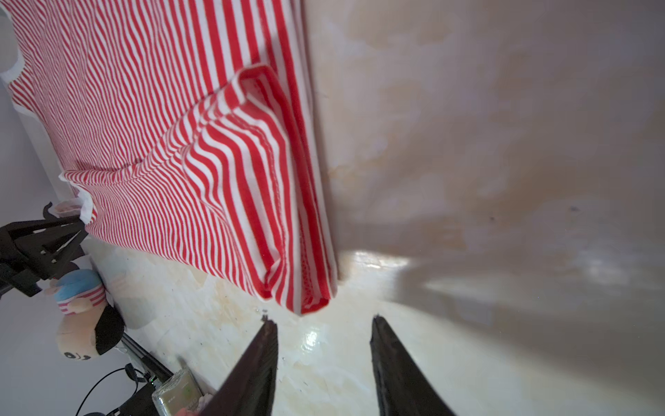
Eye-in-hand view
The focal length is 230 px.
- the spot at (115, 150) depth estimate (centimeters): 22.7
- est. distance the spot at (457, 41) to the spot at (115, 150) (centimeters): 29.1
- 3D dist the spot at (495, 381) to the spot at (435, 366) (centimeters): 2.1
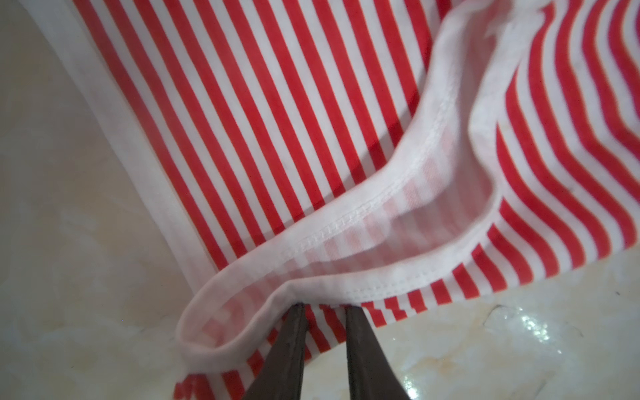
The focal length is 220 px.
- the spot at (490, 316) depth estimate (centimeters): 10.1
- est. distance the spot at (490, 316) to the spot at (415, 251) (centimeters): 5.0
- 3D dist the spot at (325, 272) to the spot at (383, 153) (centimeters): 5.1
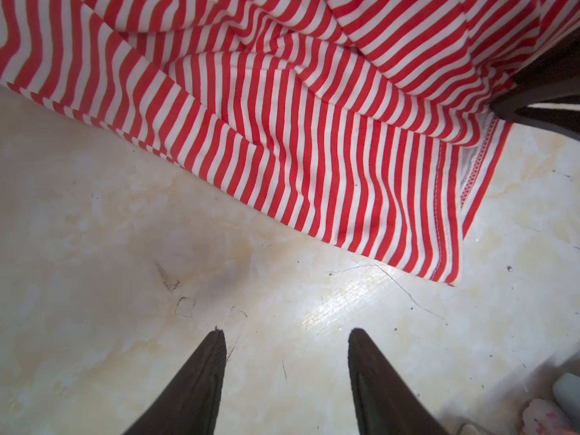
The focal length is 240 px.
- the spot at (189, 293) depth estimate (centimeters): 16.1
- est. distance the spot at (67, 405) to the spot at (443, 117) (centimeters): 30.3
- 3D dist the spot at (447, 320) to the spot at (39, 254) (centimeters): 27.7
